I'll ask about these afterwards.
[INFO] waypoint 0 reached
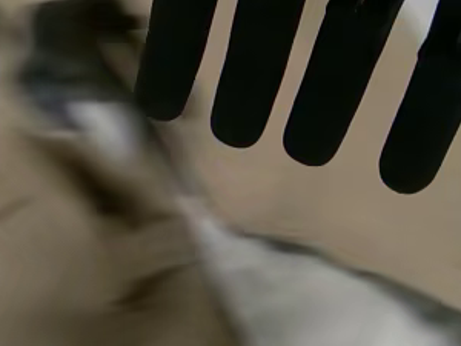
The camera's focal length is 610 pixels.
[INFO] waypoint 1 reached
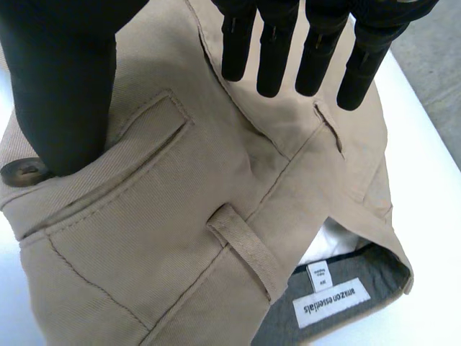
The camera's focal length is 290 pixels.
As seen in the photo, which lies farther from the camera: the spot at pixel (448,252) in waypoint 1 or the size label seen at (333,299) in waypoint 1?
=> spot at pixel (448,252) in waypoint 1
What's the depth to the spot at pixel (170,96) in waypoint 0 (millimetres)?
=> 159
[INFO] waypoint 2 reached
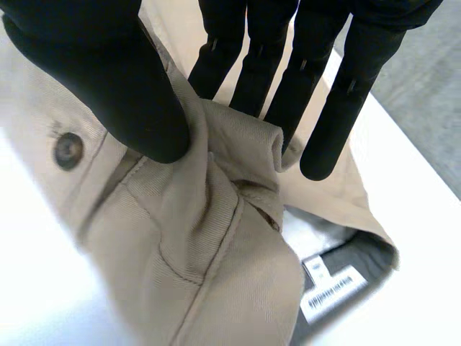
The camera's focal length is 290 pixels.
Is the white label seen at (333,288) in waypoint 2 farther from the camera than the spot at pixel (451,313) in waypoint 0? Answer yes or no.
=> no
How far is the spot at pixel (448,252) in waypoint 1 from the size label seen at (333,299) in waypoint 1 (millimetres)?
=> 221
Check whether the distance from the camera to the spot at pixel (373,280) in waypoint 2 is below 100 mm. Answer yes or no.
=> no
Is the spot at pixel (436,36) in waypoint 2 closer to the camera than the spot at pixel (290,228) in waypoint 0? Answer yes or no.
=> no
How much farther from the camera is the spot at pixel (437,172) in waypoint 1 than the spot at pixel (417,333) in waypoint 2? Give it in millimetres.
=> 189
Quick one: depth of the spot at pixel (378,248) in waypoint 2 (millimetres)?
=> 265
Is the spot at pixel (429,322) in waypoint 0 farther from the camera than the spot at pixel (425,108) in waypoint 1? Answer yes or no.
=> no
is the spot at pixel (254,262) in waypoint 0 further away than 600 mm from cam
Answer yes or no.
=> no
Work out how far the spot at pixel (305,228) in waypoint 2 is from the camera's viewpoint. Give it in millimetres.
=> 256
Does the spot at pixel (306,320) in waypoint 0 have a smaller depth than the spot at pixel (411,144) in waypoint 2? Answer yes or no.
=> yes
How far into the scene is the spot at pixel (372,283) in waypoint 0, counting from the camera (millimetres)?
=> 306
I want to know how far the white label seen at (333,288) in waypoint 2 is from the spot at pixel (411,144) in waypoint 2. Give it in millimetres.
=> 426
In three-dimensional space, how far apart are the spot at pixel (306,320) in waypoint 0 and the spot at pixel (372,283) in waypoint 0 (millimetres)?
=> 53
